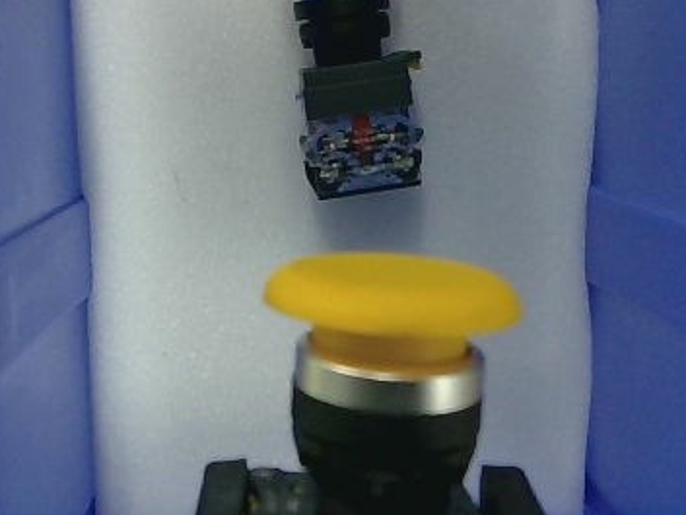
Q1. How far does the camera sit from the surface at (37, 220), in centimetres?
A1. 25.1 centimetres.

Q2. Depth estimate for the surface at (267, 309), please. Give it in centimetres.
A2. 30.7 centimetres.

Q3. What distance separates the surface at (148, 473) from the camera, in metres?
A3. 0.315 metres.

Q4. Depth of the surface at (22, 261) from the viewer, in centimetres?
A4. 23.1 centimetres.

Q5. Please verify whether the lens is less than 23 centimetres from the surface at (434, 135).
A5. No.

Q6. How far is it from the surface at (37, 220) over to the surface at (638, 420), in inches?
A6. 7.4 inches.

